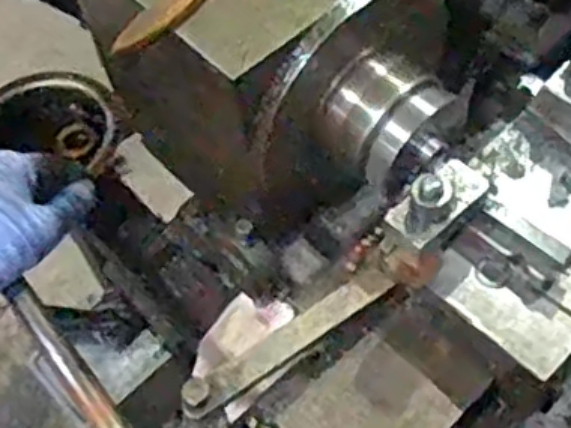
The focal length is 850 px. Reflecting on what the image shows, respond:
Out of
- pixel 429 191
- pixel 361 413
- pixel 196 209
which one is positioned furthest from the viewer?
pixel 196 209

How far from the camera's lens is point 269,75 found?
430 mm

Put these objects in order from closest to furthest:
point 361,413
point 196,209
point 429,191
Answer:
point 429,191 < point 361,413 < point 196,209

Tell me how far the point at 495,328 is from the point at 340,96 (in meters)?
0.148

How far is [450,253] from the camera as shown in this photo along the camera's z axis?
0.465 meters

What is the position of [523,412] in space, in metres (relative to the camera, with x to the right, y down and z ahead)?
(0.129, 0.107, 0.468)

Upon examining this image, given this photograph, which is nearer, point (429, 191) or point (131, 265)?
point (429, 191)

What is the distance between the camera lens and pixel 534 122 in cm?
50.5

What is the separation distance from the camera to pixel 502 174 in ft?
1.612

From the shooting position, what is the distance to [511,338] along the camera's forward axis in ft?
1.447

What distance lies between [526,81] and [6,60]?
44.1cm

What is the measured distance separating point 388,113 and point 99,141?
347mm

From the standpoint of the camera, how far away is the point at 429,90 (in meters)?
0.463

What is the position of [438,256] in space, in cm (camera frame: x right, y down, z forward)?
(8.3, 2.3, 46.7)

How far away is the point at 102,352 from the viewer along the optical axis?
728 mm

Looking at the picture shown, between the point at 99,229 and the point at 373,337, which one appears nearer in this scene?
the point at 373,337

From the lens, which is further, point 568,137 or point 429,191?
point 568,137

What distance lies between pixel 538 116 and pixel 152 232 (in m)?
0.358

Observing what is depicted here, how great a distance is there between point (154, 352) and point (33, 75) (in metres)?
0.262

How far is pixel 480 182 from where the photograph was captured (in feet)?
1.454

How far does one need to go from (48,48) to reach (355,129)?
37.4cm

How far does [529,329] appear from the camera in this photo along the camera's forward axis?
0.441 m

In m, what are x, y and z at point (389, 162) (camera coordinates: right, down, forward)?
(0.057, -0.028, 0.461)
